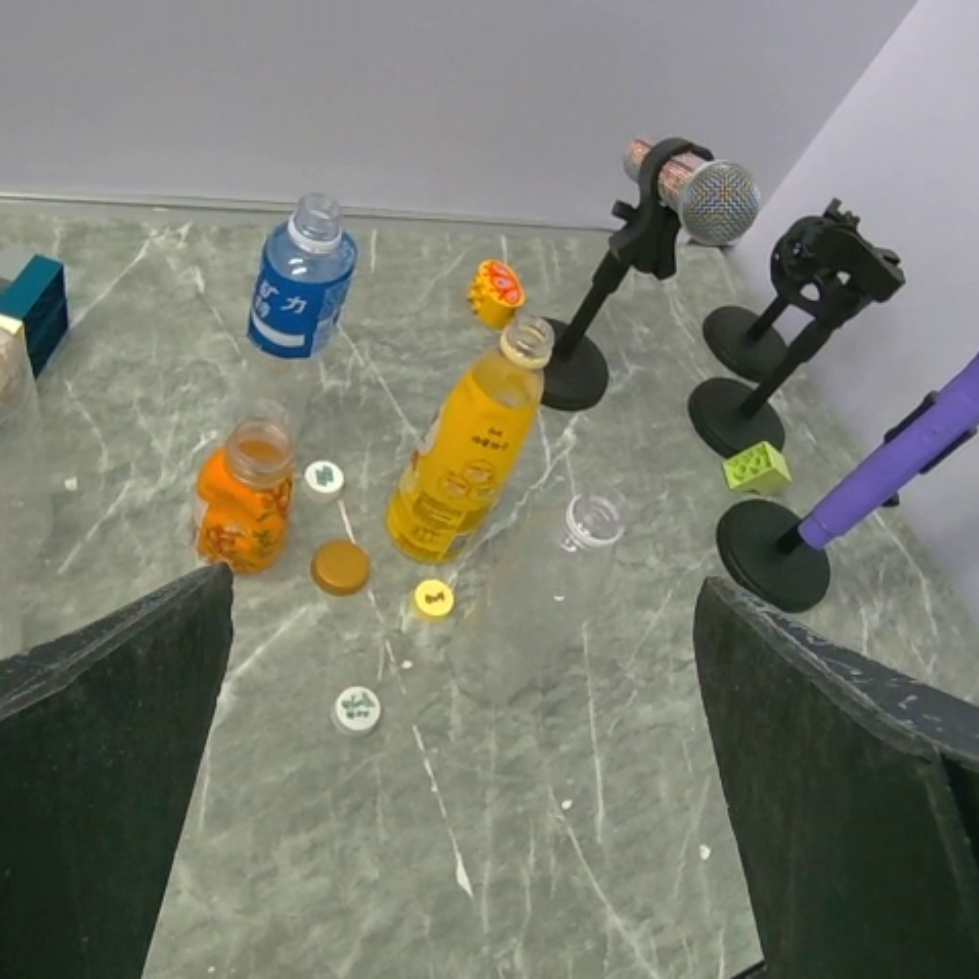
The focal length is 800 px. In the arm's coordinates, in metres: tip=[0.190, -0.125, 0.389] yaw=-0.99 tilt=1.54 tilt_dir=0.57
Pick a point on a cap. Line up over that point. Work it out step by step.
Cap: pixel (342, 565)
Spot straight below the gripper: (222, 924)
Offset right in the picture ≈ 0.034 m
Offset up in the picture ≈ 0.228 m
Picture right, in the arm's axes = (cos(yaw), sin(yaw)) = (cos(-0.99), sin(-0.99)) = (0.549, -0.836)
Picture up, in the arm's axes = (-sin(yaw), cos(yaw)) = (0.836, 0.549)
Move = offset right × picture right + offset up × picture up = 0.034 × (0.549, -0.836) + 0.228 × (0.836, 0.549) = (0.209, 0.097) m
New position = tip + move = (0.190, -0.125) + (0.209, 0.097) = (0.399, -0.028) m
Distance to move = √(0.209² + 0.097²) = 0.230 m
Lined up before the move (within 0.02 m)? 0.230 ≥ 0.02, so no
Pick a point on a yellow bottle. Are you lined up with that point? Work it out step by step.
Yellow bottle: pixel (469, 448)
Spot straight below the gripper: (222, 924)
Offset right in the picture ≈ 0.082 m
Offset up in the picture ≈ 0.255 m
Picture right, in the arm's axes = (cos(yaw), sin(yaw)) = (cos(-0.99), sin(-0.99)) = (0.549, -0.836)
Picture up, in the arm's axes = (-sin(yaw), cos(yaw)) = (0.836, 0.549)
Move = offset right × picture right + offset up × picture up = 0.082 × (0.549, -0.836) + 0.255 × (0.836, 0.549) = (0.258, 0.071) m
New position = tip + move = (0.190, -0.125) + (0.258, 0.071) = (0.448, -0.054) m
Distance to move = √(0.258² + 0.071²) = 0.268 m
Lined up (within 0.02 m)? 0.268 ≥ 0.02, so no
